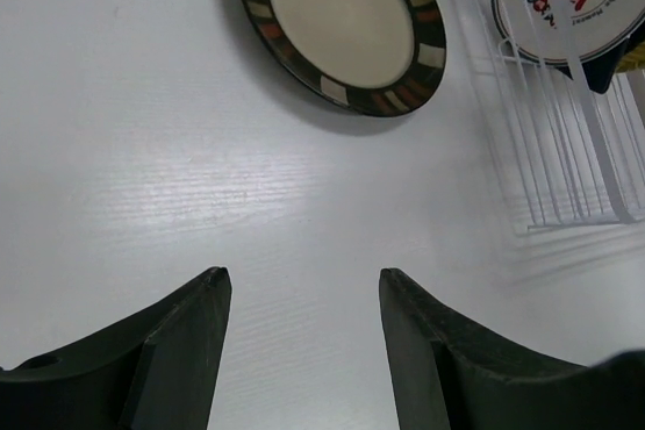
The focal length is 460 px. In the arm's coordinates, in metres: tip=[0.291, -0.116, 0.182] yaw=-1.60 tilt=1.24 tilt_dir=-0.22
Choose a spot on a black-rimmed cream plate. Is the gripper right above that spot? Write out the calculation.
Black-rimmed cream plate: at (346, 13)
Going straight down, the gripper lands at: (184, 321)
Offset right in the picture ≈ 0.122 m
Offset up in the picture ≈ 0.285 m
Picture right, in the arm's axes = (cos(yaw), sin(yaw)) = (cos(-1.60), sin(-1.60)) = (-0.029, -1.000)
Picture up, in the arm's axes = (-sin(yaw), cos(yaw)) = (1.000, -0.029)
Move = offset right × picture right + offset up × picture up = 0.122 × (-0.029, -1.000) + 0.285 × (1.000, -0.029) = (0.281, -0.130) m
Goal = tip + move = (0.291, -0.116) + (0.281, -0.130) = (0.572, -0.246) m
Distance to move = √(0.281² + (-0.130)²) = 0.310 m
Lined up (within 0.02 m)? 0.310 ≥ 0.02, so no
